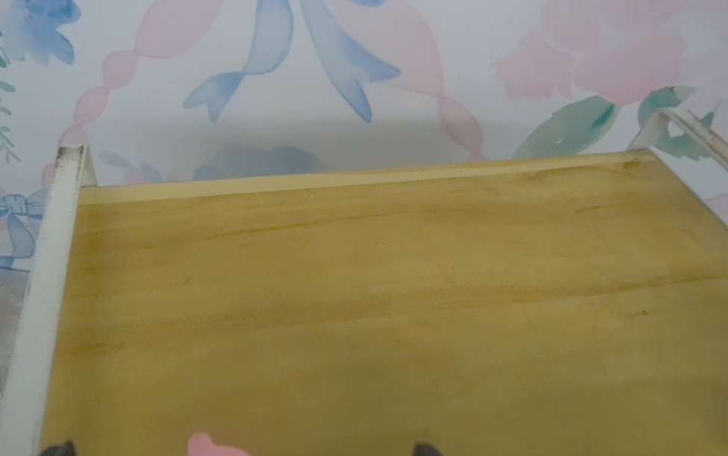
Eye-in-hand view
estimated depth of the point at 561,130 (inches): 17.3
lens-to-point at 210,7 distance (inches): 13.5
depth to the point at 550,56 (inches): 15.5
distance to the point at 669,3 minus distance to the point at 362,303 (inches): 6.7
closest to lens, the point at 625,115 or the point at 438,32: point at 438,32
the point at 362,303 to the point at 210,7 dist (inches): 9.9
